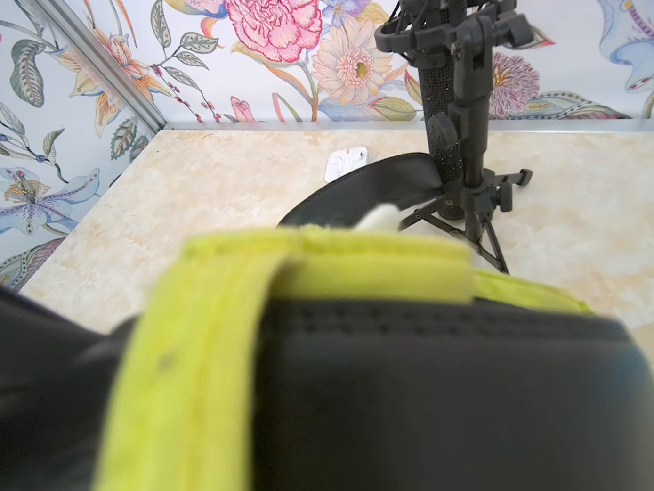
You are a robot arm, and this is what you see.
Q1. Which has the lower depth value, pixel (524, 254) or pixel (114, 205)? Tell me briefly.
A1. The nearer one is pixel (524, 254).

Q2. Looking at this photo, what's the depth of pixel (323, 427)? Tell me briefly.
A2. It's about 4.3 cm away.

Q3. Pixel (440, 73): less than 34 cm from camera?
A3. Yep

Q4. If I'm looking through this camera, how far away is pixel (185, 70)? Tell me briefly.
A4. Looks like 58.8 cm.

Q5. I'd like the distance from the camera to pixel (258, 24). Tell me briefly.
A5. Around 44.2 cm.

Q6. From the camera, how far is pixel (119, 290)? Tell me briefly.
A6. About 47.7 cm from the camera.

